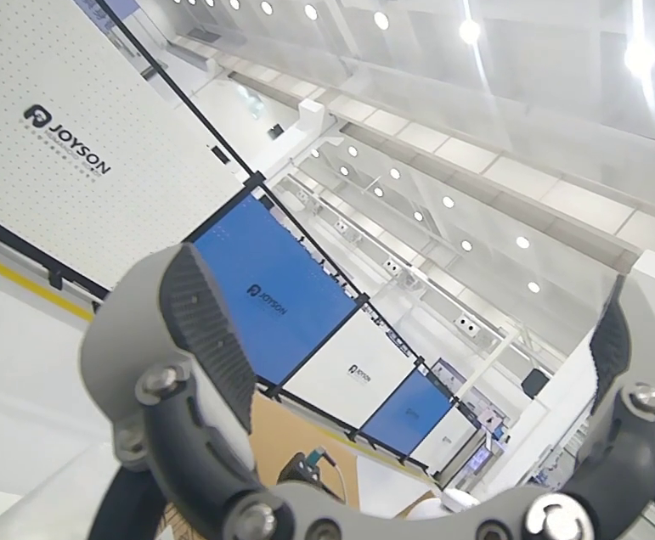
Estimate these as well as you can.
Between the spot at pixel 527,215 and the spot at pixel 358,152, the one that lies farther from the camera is the spot at pixel 358,152.
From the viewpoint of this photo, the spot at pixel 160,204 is 2.43 meters away.
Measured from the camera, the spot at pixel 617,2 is 6.06 meters away.
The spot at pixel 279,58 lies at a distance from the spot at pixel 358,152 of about 4.76 meters.
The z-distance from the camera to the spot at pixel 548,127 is 8.57 meters.
